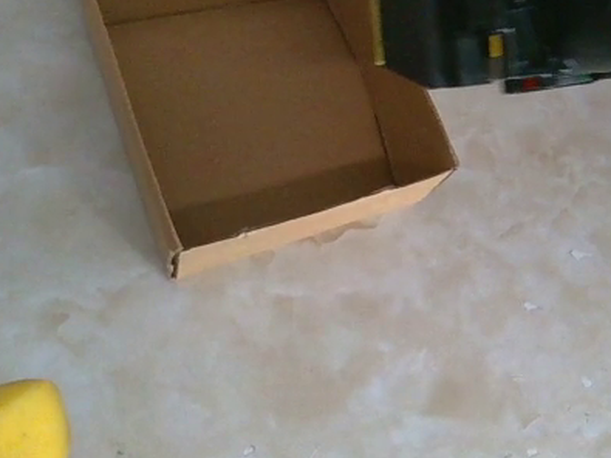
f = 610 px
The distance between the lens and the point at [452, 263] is 35.1 centimetres.
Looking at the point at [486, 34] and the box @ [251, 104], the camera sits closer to the point at [486, 34].
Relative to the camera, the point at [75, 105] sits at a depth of 32.8 centimetres.
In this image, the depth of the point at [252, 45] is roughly 36.4 centimetres.
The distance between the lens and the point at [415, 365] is 32.8 centimetres.
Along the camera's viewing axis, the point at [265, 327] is 31.6 centimetres out.
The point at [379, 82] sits 35.6 centimetres from the camera.
